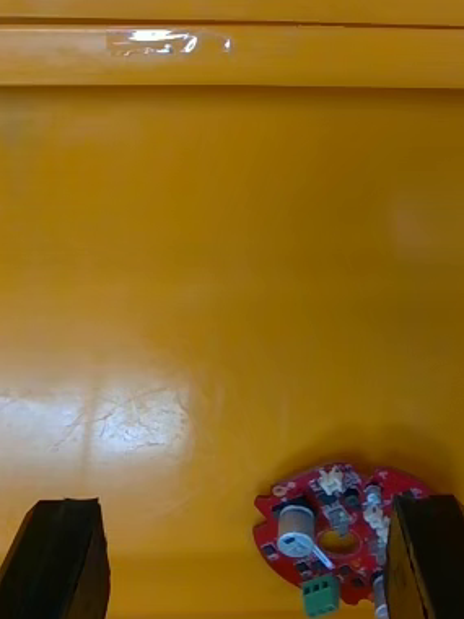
Is the distance from the camera to point (7,69) smaller than the distance from the camera to the spare board located at (332,531)? Return JSON.
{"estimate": true}
Of the two, point (337,605) and point (235,222), which is closest to the camera? Return JSON.
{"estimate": "point (235,222)"}
How much farther away does point (409,412) sit than point (113,103), in centimeters? A rough figure will do. Return JSON.
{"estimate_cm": 7}
So how far away from us is point (126,35) in this picture, in centimeters? A rough figure will do. Return JSON.
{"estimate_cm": 15}
At what distance from the camera does point (111,171) appear, in centimeters? A rough figure will do. Return JSON.
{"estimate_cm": 23}
